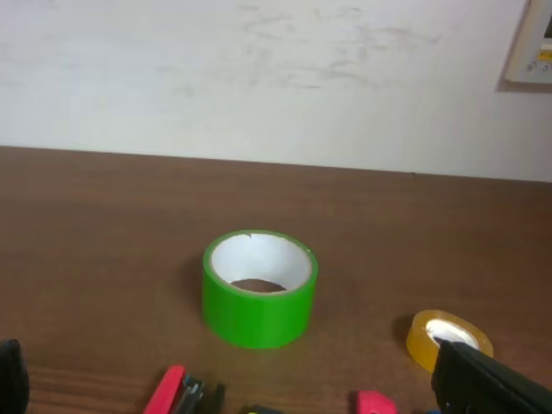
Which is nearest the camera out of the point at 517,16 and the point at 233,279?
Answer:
the point at 233,279
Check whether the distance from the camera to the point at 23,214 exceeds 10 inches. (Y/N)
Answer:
Y
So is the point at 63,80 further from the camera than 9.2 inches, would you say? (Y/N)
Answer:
Y
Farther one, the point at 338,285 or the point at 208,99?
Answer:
the point at 208,99
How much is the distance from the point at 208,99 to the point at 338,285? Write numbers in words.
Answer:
thirteen inches
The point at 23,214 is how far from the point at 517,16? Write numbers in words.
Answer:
twenty-five inches
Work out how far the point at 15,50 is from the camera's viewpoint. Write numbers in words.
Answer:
twenty-one inches
